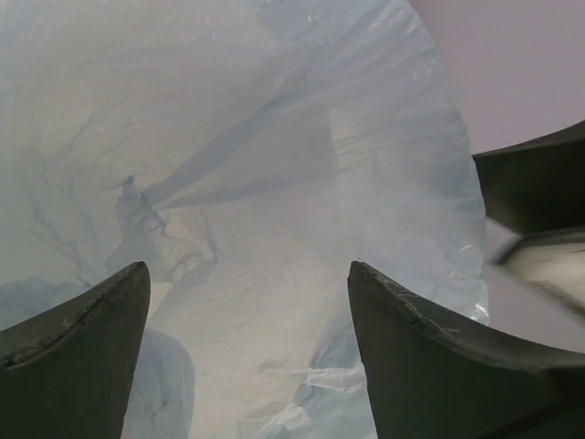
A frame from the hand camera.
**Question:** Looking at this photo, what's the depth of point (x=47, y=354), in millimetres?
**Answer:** 71 mm

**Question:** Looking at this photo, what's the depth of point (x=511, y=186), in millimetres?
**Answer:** 215 mm

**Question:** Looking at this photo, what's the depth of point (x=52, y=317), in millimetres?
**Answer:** 88 mm

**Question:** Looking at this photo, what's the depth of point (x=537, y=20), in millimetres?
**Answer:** 607 mm

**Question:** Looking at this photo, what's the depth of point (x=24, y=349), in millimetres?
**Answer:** 68 mm

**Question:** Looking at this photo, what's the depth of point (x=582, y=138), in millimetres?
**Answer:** 204 mm

